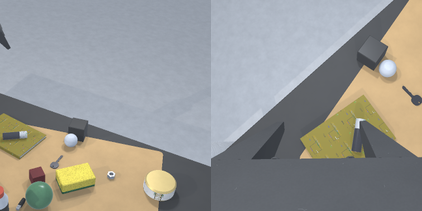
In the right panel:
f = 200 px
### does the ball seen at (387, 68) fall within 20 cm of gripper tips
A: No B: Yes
A

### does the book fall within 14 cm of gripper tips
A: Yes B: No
B

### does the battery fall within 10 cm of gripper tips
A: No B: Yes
A

